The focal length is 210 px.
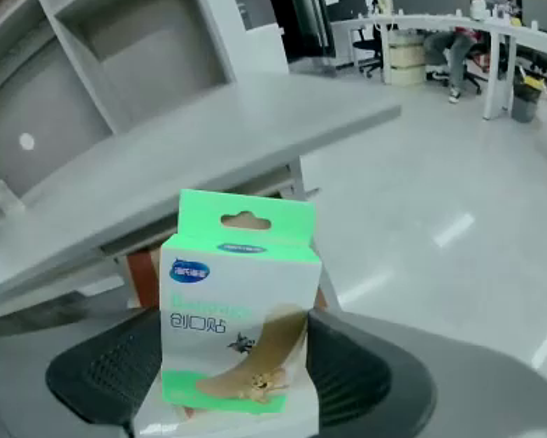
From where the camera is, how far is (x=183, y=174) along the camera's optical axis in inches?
5.17

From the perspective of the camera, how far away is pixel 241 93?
0.870 feet

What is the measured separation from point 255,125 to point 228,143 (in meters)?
0.030

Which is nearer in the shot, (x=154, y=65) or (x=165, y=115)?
(x=165, y=115)

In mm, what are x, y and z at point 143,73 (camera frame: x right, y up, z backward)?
(-283, 333, -355)

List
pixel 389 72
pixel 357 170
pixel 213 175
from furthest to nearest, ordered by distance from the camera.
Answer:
pixel 389 72 > pixel 357 170 > pixel 213 175

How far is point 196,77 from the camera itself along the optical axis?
409 mm

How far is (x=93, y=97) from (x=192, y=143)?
30.0cm

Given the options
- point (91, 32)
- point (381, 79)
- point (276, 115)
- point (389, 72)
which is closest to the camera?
point (276, 115)

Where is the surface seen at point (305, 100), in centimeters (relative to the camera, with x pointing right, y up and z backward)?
(3.2, 10.7, -17.8)

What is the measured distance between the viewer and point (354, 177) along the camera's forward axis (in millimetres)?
1281

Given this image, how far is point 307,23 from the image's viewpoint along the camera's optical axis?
2254 millimetres

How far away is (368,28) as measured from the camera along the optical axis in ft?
7.561

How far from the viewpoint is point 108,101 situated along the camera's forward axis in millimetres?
296

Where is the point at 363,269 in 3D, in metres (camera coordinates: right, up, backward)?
(0.396, -0.221, -0.915)

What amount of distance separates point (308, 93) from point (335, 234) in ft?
3.046

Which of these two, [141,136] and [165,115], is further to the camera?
[165,115]

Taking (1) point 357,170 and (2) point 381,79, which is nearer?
(1) point 357,170

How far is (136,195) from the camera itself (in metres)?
0.128

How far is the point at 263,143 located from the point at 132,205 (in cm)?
9.8

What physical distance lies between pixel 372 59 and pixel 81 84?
3.728 meters

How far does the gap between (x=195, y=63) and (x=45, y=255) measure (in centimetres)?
48.3

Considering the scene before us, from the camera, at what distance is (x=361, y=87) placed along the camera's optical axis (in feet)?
0.586
